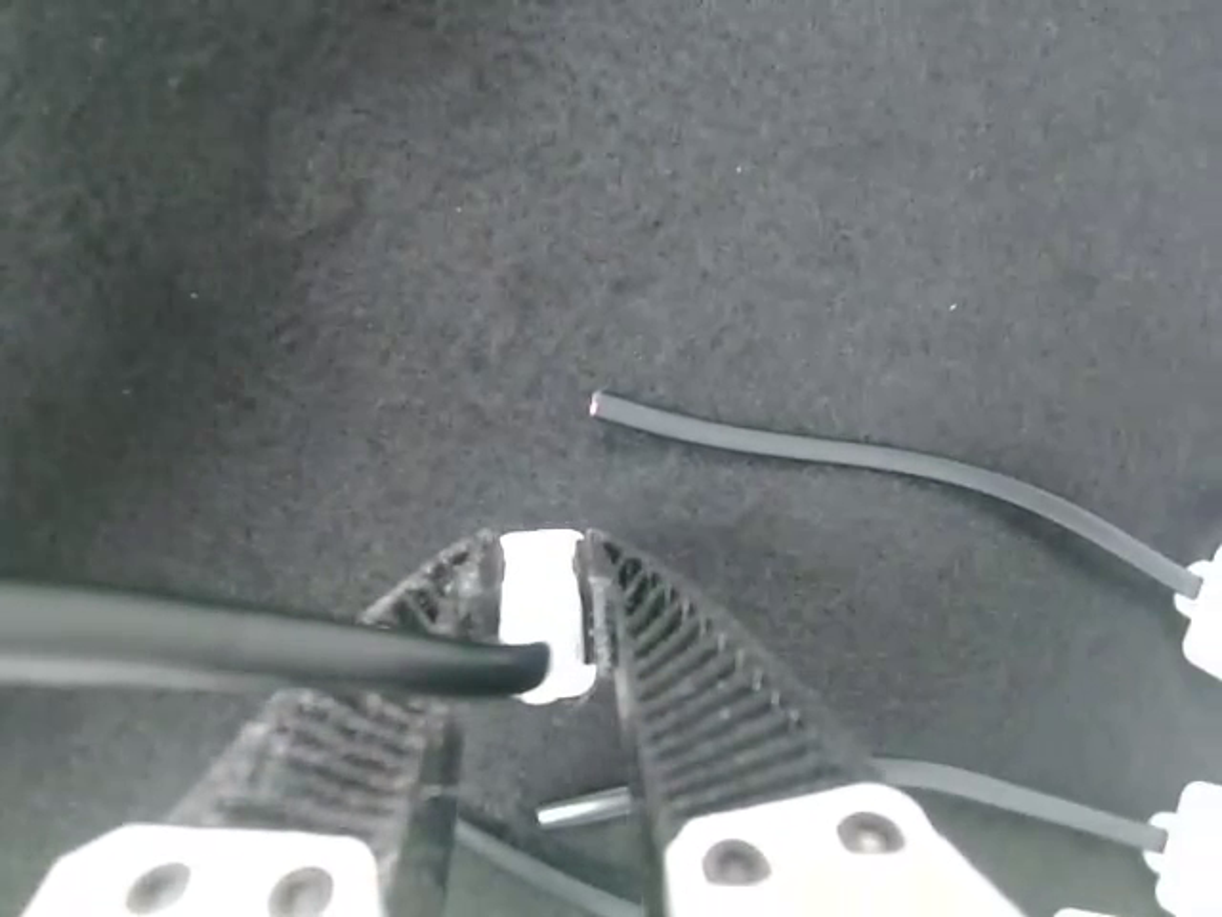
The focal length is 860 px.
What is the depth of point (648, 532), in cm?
16.5
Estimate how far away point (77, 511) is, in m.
0.153
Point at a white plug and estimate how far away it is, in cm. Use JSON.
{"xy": [541, 610], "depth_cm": 11.8}
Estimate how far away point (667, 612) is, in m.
0.109
